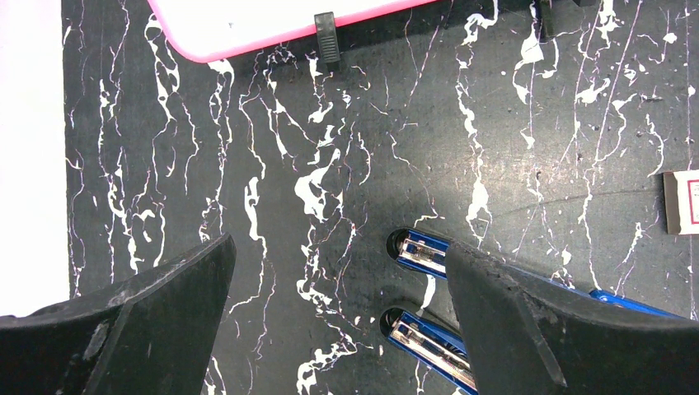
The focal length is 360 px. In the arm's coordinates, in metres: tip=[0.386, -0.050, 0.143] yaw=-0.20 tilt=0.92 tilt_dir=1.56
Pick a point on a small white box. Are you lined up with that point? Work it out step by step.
Small white box: at (680, 180)
Where the gripper would land if lowered straight down: (380, 227)
Error right in the picture ≈ 0.184 m
Error up in the picture ≈ 0.031 m
Picture right, in the arm's axes = (cos(yaw), sin(yaw)) = (cos(-0.20), sin(-0.20)) = (0.980, -0.199)
Picture up, in the arm's axes = (-sin(yaw), cos(yaw)) = (0.199, 0.980)
Move = error right · picture right + error up · picture up = 0.184 · (0.980, -0.199) + 0.031 · (0.199, 0.980) = (0.186, -0.006) m
Goal = tip + move = (0.386, -0.050) + (0.186, -0.006) = (0.572, -0.056) m
Length of the move = √(0.186² + (-0.006)²) = 0.186 m
Lined up (within 0.02 m)? 0.186 ≥ 0.02, so no
